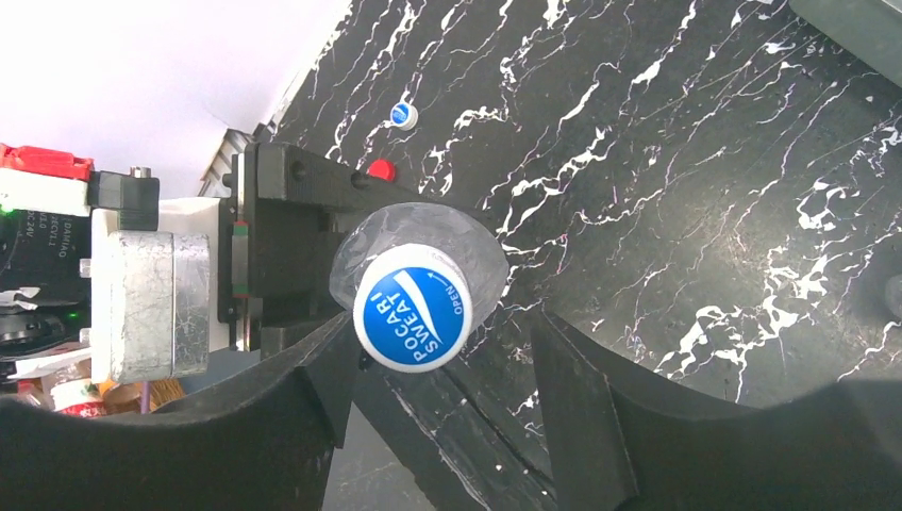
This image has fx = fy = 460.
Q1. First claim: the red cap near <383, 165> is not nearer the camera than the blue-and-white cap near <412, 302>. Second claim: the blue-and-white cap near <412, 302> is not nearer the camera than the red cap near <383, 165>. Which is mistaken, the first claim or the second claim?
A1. The second claim

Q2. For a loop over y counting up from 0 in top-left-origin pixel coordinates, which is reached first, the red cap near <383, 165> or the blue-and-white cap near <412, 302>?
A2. The red cap

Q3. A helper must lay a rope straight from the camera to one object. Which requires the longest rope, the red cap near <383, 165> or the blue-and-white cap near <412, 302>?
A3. The red cap

